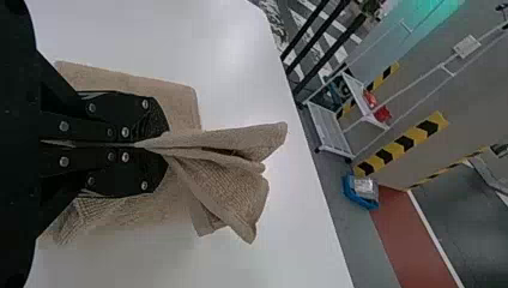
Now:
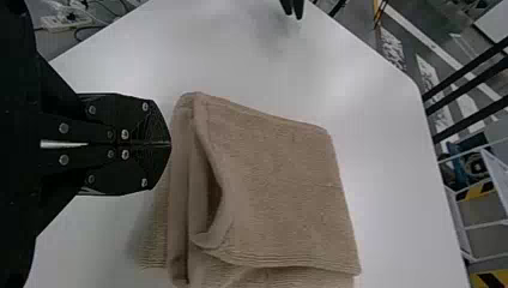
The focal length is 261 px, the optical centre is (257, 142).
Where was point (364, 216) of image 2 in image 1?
[223, 81]
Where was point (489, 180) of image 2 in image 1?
[352, 95]
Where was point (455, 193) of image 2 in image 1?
[335, 114]
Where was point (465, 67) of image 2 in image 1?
[318, 8]
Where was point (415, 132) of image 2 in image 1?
[262, 40]
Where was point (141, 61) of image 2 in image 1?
out of view
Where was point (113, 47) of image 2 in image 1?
out of view
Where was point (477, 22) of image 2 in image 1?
out of view
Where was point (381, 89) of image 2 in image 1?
[234, 13]
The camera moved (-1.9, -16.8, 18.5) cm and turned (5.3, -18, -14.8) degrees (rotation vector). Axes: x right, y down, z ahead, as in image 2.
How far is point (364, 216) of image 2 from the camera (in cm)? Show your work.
Same point in image 1: (223, 81)
Lens distortion: small
With the camera's turn undone = (223, 81) rotated by (-5.3, 18, 14.8) degrees = (319, 109)
Parallax in y = 109 − 216 = -107 px
Pixels from centre = 109 − 142 = -33 px
Depth = (focal length × move down − pixels from centre × move ahead) ÷ parallax = (261 × (-16.8) − (-33) × 18.5) ÷ (-107) = (-4384.8 − (-610.5)) ÷ (-107) = -3774.3 ÷ (-107) = 35.3 cm
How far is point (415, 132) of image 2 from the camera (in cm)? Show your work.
Same point in image 1: (262, 40)
Lens distortion: small
With the camera's turn undone = (262, 40) rotated by (-5.3, 18, 14.8) degrees = (370, 76)
Parallax in y = 76 − 132 = -56 px
Pixels from centre = 76 − 142 = -66 px
Depth = (focal length × move down − pixels from centre × move ahead) ÷ parallax = (261 × (-16.8) − (-66) × 18.5) ÷ (-56) = (-4384.8 − (-1221)) ÷ (-56) = -3163.8 ÷ (-56) = 56.5 cm
